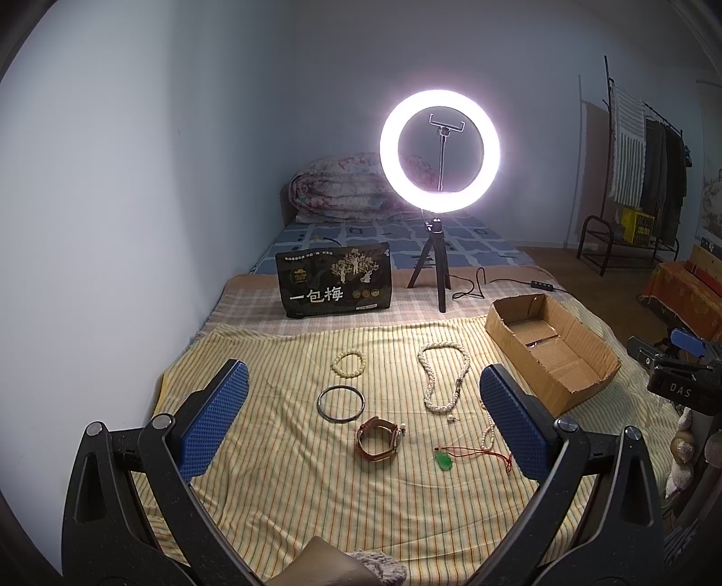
How far from the camera would you say the surface at (290, 429) is? Round it. Tell me briefly.
=> Roughly 34 centimeters.
Need to know the nearer one: the surface at (257, 260) or the surface at (593, 209). Tell me briefly.
=> The surface at (257, 260) is closer to the camera.
Taking 200 centimeters as the threshold, is the surface at (496, 237) beyond it from the camera? (Y/N)
=> N
the depth at the surface at (460, 483)? Round it. Tell me briefly.
=> Maybe 26 centimeters.
